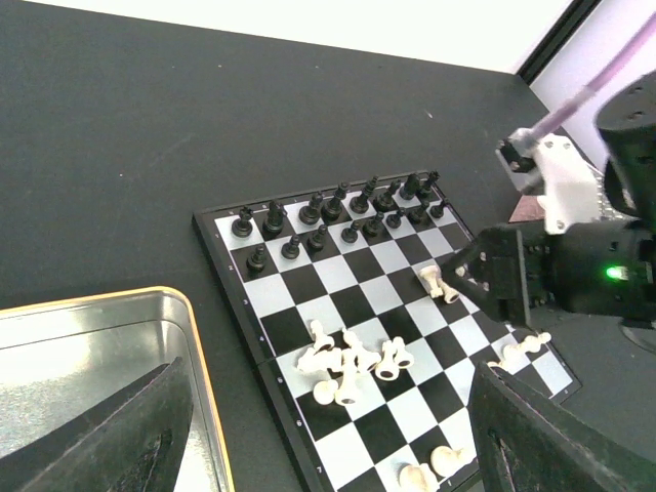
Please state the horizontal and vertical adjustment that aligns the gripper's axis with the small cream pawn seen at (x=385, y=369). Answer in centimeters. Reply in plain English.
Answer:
The sideways and vertical offset from the gripper's axis to the small cream pawn seen at (x=385, y=369) is 3.9 cm to the right and 13.9 cm down.
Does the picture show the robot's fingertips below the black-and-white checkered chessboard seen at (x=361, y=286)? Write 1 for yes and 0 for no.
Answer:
1.
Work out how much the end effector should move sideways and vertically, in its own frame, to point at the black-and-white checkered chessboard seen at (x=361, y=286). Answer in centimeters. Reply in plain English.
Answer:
Aligning the claw with the black-and-white checkered chessboard seen at (x=361, y=286) in the tool frame takes 2.4 cm to the right and 11.0 cm down.
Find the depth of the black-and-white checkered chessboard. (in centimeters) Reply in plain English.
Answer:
Along the camera's viewing axis, the black-and-white checkered chessboard is 35.2 cm out.
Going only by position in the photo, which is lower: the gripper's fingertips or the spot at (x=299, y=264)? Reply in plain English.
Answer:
The gripper's fingertips are lower in the photo.
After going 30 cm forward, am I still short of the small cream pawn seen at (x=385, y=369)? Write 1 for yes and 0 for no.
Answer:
0
